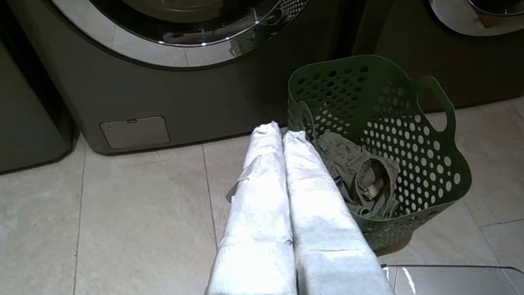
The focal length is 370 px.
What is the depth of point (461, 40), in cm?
90.8
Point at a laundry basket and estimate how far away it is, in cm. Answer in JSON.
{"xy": [411, 176], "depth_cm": 83.7}
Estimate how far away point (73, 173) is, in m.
1.00
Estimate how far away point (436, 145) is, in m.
0.75
